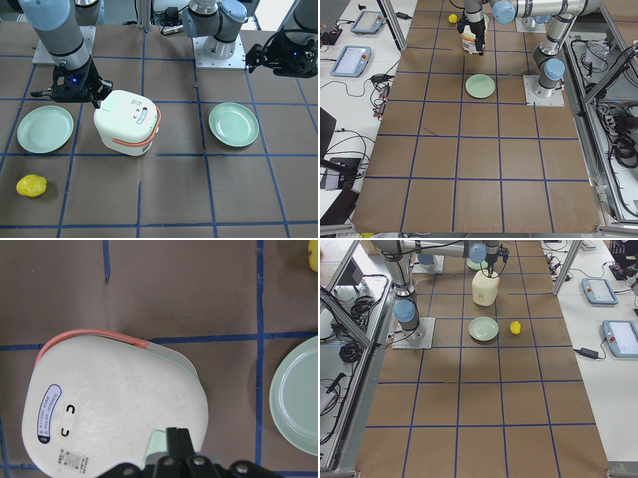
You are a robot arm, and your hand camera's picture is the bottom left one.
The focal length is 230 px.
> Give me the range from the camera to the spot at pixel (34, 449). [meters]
about 0.233 m
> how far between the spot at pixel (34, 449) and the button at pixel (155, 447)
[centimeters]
about 12.4 cm
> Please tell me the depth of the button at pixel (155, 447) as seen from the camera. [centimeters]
about 21.6 cm
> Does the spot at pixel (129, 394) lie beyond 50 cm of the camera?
no
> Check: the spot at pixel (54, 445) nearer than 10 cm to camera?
no
